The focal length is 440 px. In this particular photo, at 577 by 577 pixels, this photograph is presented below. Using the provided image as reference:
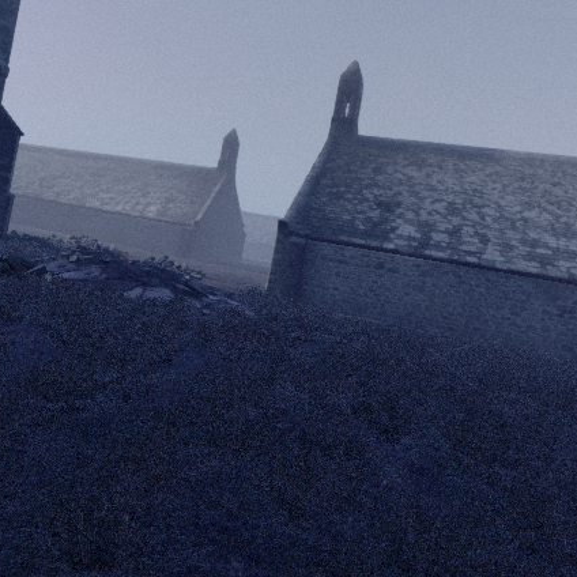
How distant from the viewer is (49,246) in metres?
19.9

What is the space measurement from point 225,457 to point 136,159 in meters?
46.3

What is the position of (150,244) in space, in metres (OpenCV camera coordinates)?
(-12.32, -4.01, 37.29)

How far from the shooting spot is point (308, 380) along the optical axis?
577 cm

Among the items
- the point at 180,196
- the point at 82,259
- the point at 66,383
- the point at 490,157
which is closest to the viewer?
the point at 66,383

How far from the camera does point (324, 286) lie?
18323mm

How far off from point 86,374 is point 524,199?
794 inches

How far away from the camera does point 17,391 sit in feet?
12.2

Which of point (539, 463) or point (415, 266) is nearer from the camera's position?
point (539, 463)

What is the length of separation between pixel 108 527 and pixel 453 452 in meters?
3.36

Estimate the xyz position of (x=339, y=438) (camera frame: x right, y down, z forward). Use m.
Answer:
(0.45, 1.38, 4.28)

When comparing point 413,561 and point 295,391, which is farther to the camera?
point 295,391

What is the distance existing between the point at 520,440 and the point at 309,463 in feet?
9.37

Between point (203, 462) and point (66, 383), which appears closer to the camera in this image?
point (203, 462)

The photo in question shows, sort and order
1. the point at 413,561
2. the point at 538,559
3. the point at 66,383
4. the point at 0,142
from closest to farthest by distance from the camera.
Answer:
the point at 413,561 → the point at 538,559 → the point at 66,383 → the point at 0,142

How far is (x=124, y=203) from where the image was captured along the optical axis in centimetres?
3857

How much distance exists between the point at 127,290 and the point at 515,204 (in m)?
16.7

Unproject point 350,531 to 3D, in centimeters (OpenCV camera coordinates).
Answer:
(38, 157, 306)

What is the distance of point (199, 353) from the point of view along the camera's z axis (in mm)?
7468

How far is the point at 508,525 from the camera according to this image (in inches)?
137

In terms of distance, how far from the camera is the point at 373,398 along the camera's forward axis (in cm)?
578

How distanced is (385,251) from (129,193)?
30.0m

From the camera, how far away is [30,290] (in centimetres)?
796
